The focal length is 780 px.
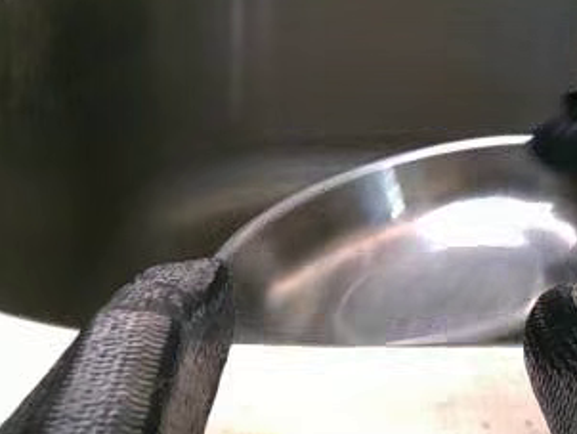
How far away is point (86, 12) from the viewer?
0.427 meters

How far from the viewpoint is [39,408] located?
6.9 cm

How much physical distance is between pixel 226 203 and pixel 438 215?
0.803 ft

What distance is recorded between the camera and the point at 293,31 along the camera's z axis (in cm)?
54.5

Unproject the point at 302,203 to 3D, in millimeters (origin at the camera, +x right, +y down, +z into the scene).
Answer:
(6, -6, 325)

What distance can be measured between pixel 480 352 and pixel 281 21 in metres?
0.446

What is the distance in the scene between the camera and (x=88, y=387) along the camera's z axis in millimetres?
71

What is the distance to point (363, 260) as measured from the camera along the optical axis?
313mm

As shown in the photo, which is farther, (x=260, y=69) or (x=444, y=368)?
(x=260, y=69)

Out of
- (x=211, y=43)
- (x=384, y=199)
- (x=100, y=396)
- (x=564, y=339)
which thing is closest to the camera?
(x=100, y=396)

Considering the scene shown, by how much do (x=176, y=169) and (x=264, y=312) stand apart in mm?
242

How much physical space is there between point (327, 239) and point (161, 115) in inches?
8.74

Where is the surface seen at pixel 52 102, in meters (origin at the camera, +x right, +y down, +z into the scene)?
(-0.110, -0.054, 0.371)

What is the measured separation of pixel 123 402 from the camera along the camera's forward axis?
2.72 inches

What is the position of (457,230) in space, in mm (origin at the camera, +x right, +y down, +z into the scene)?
(67, 5, 308)

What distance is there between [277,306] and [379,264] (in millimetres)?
43

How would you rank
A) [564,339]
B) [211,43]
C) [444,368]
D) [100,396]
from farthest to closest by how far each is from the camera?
[211,43] > [444,368] > [564,339] > [100,396]

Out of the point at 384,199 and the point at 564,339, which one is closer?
the point at 564,339

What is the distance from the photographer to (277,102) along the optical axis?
0.561 metres

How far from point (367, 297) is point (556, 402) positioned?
0.647 ft

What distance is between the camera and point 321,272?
311mm

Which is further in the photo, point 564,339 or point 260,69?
point 260,69

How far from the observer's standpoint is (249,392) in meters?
0.115
